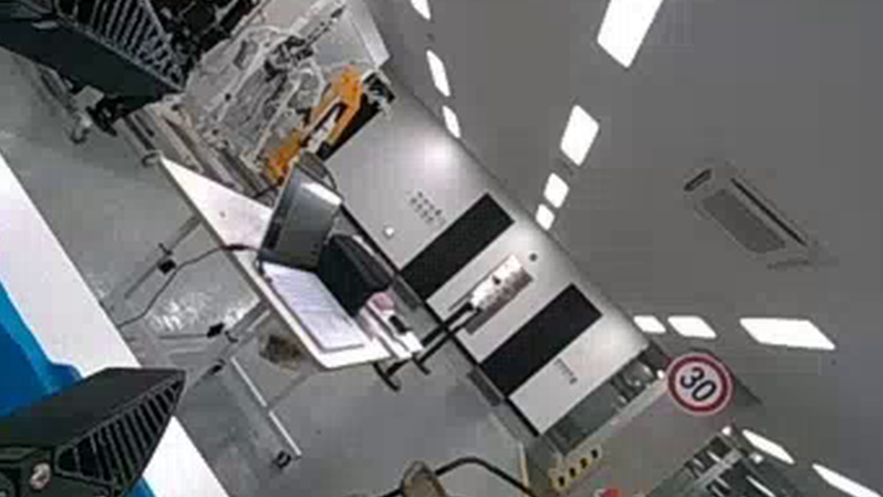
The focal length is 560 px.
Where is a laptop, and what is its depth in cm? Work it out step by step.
Position in the image: (306, 210)
Endpoints: (289, 175), (322, 348)
Size in the image = sqrt((322 - 289)**2 + (348 - 175)**2) = 176 px
Actual size ~ 37.7 cm
Depth = focal length * actual size / size in the image = 560 * 37.7 / 176 = 120.0 cm
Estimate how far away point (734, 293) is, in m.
4.98
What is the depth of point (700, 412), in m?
4.25
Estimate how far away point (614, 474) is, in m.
7.03
